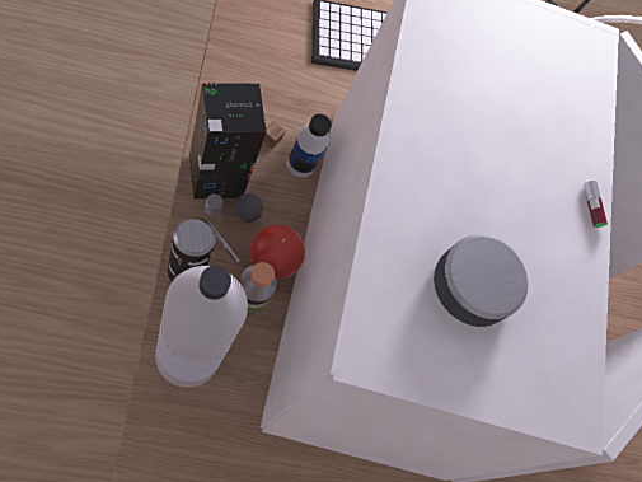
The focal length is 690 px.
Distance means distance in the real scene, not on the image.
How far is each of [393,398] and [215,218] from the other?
19.24 inches

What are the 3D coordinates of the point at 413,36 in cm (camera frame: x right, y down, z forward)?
(10.4, -23.0, 79.6)

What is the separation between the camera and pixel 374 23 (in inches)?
48.42

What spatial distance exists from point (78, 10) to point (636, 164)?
1.506 m

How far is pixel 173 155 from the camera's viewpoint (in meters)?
1.768

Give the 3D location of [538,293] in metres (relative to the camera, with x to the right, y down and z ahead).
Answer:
(0.219, 0.053, 0.707)

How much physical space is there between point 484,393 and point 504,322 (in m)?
0.076

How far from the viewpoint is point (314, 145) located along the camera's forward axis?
1.010 m

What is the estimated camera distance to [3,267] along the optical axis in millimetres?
1546

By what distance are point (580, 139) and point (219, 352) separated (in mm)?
473

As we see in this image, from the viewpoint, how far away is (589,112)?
820 millimetres

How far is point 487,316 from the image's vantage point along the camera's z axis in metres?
0.644

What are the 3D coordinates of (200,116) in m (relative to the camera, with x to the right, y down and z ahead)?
(-0.160, -0.164, 0.916)

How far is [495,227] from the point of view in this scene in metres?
0.724

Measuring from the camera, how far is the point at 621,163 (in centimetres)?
95.0

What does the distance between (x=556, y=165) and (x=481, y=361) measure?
25.2 centimetres

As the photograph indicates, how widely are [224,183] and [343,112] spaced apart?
0.211 m

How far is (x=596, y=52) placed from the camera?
33.91 inches
